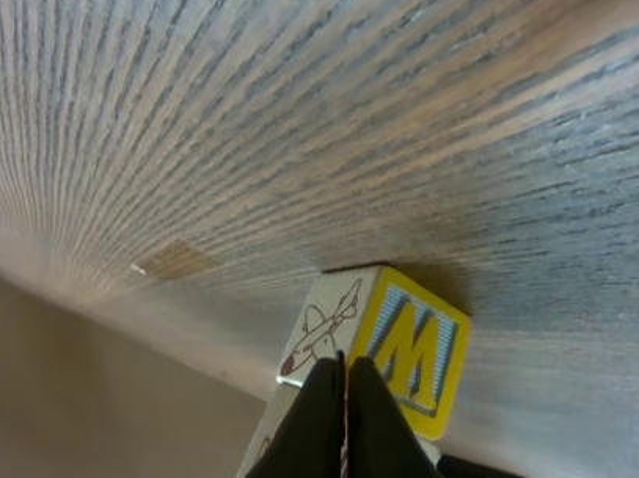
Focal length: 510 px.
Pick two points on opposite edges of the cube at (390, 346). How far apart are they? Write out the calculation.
Physical span ≈ 4.1 cm
Endpoints: (301, 312), (461, 373)
Span in the image = √((461 - 301)² + (373 - 312)²) = 171 px
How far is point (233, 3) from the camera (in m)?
0.061
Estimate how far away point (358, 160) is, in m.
0.082
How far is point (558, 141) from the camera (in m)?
0.061
